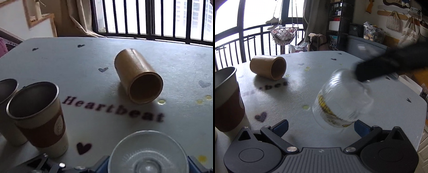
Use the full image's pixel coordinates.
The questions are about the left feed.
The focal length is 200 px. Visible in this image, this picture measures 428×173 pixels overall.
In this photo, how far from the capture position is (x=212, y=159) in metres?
0.242

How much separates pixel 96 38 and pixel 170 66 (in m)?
0.323

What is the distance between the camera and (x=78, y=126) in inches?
13.80

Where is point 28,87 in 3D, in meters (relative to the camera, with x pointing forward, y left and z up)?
(0.296, 0.121, 0.002)

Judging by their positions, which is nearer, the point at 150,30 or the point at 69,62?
the point at 69,62

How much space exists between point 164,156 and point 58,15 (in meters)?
2.260

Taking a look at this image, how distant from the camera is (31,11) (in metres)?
1.372

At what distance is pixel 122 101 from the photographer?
1.274 feet

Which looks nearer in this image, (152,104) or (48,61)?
(152,104)

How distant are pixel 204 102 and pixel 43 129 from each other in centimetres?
28.4

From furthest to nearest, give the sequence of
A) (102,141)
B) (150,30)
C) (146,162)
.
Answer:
(150,30)
(102,141)
(146,162)

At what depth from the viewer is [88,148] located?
304mm

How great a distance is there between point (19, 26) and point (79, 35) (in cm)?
102.1

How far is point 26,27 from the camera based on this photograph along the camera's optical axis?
1.321 metres

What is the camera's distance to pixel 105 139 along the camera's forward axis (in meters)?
0.315

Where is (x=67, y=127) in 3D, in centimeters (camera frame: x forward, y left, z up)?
(35.4, 7.2, -7.1)

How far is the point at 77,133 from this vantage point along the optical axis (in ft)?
1.098

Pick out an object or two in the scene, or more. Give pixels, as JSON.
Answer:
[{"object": "tan cylindrical cup", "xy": [138, 80]}]
